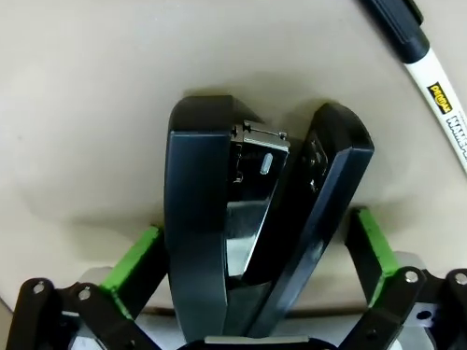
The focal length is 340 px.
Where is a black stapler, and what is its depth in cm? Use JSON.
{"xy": [259, 198], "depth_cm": 10.1}
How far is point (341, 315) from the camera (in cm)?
16.2
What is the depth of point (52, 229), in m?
0.131
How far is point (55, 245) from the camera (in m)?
0.136
